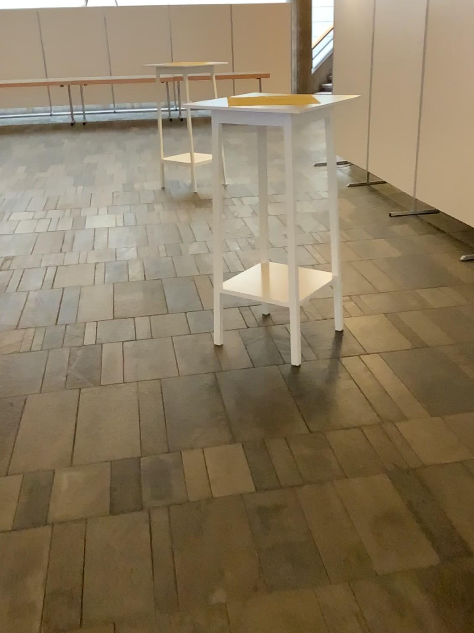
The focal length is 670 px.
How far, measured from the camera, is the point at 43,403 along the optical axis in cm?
295

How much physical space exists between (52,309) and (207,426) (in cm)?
162

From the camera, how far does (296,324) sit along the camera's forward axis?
312cm

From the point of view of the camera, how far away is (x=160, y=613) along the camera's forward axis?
1869 millimetres

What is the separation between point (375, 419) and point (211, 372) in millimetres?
831

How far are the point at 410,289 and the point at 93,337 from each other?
6.13 feet

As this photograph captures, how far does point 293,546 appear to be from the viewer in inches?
82.2

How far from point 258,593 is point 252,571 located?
9 centimetres

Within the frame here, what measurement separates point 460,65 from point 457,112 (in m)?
0.32

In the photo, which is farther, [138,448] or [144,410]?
[144,410]

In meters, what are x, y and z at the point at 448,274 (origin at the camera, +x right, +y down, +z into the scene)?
(1.35, -0.27, 4.24)

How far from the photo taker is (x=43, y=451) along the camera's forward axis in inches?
103

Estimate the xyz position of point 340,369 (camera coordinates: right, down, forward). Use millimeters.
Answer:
(483, 246, 3128)

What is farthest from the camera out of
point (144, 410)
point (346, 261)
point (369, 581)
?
point (346, 261)

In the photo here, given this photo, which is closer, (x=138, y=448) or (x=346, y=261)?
(x=138, y=448)

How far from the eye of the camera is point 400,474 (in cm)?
239

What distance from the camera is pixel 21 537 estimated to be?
7.18 ft

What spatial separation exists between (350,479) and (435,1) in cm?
397

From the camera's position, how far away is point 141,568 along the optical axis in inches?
80.0

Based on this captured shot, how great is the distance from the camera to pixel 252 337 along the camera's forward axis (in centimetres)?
348

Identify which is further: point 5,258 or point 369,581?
point 5,258

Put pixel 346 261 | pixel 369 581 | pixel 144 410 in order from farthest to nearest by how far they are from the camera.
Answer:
pixel 346 261, pixel 144 410, pixel 369 581

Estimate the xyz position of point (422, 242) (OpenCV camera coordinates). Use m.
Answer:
(1.36, -0.54, 4.88)
